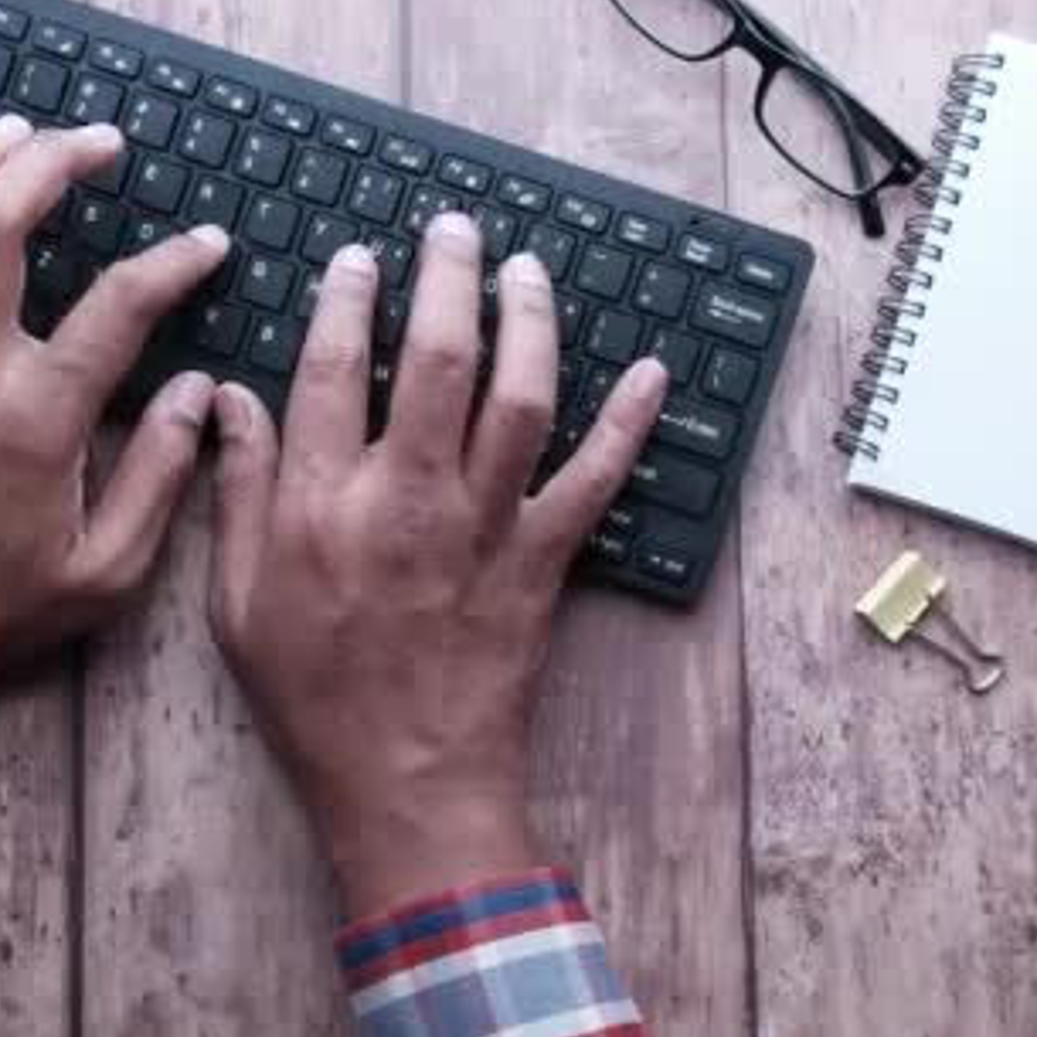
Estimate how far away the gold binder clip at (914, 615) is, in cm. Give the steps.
Edges: (880, 573), (999, 683)
Physical span ≈ 6.8 cm
Span in pixels = √((999 − 880)² + (683 − 573)²) = 162 px
Focal length ≈ 2000 px
Depth = focal length × physical span / span in pixels = 2000 × 6.8 / 162 = 84.0 cm
